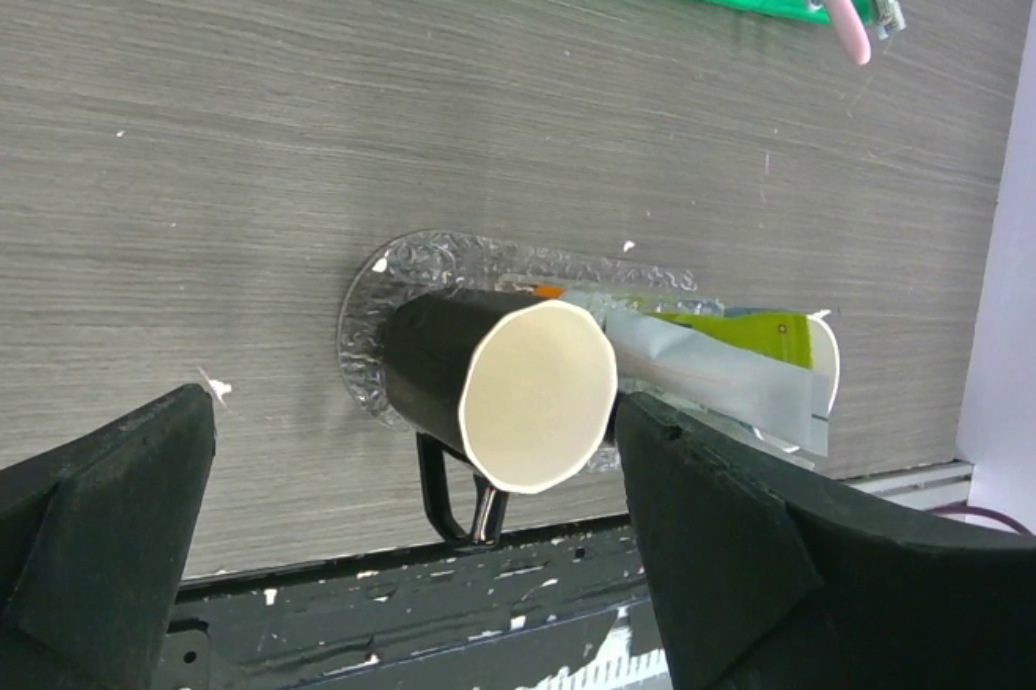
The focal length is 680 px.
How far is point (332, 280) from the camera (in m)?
0.361
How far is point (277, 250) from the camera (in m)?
0.345
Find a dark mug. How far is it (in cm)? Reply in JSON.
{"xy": [500, 379], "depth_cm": 28.0}
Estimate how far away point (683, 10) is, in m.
0.455
